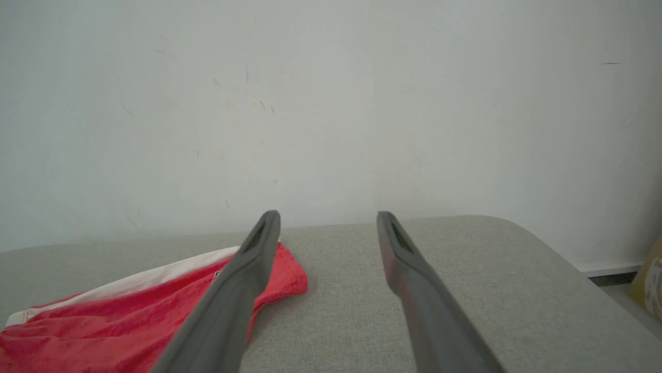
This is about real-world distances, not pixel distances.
How distant is the point at [182, 102] from the point at [499, 342]? roughly 62.8 centimetres
Work out whether the point at [524, 343] or the point at [241, 104] is the more distant one. the point at [241, 104]
So how far away from us is the point at [182, 102] in this picture? roughly 51.1 centimetres
What is the distance between the camera and the point at [593, 237]? roughly 59.6 centimetres
Is distance camera to the point at [286, 82] smaller than 100 centimetres? (yes/no) yes
Give me the depth of the point at [499, 342]. roughly 22.8 centimetres
Find the distance between the point at [322, 197] and the camera. roughly 58.7 centimetres
